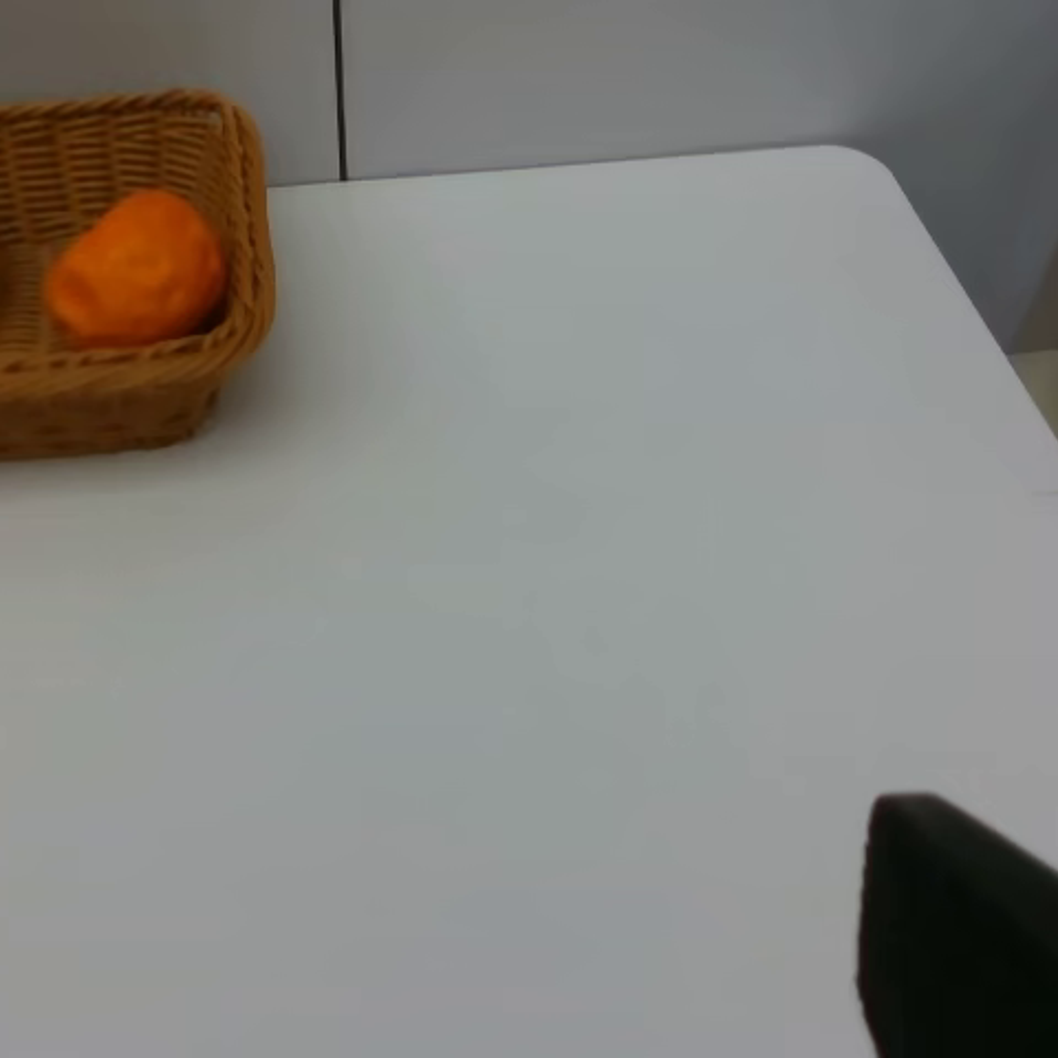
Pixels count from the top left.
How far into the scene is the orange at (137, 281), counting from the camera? About 51.4 centimetres.
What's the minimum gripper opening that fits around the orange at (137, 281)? About 7.3 centimetres.
